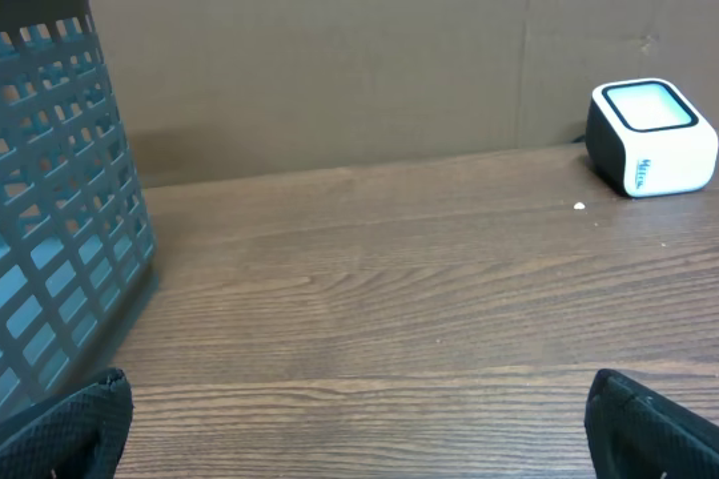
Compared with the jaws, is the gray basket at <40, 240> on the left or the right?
I'm going with left.

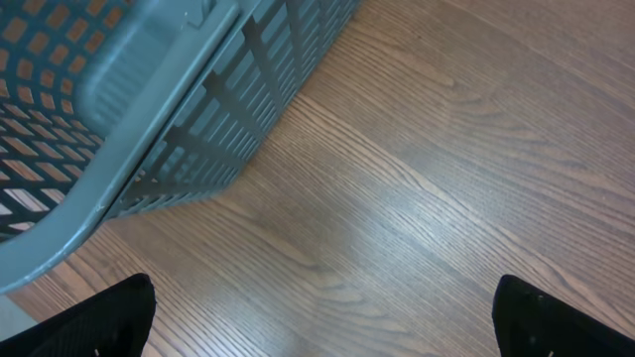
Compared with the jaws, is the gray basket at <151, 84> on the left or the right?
I'm going with left.

